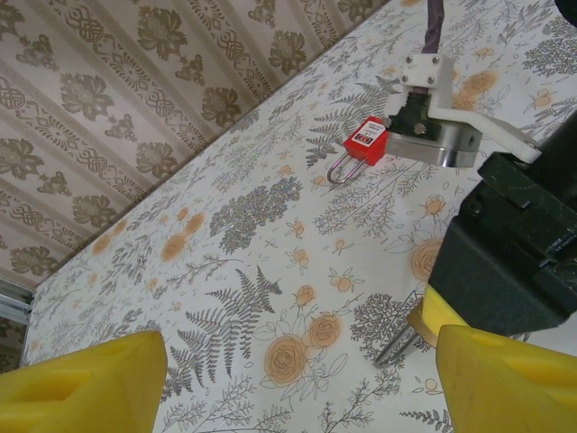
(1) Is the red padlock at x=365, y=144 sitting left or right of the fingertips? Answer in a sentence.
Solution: To reach the red padlock at x=365, y=144, the hand has to go right.
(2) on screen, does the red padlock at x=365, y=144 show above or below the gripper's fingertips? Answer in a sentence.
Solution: In the shot, the red padlock at x=365, y=144 is above the gripper's fingertips.
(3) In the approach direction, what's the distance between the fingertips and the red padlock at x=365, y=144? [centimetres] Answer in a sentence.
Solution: For the fingertips to be even with the red padlock at x=365, y=144, the arm must advance 29.0 cm.
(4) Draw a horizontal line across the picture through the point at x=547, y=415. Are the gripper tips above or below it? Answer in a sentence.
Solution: The gripper tips appear above the point at x=547, y=415 in the picture.
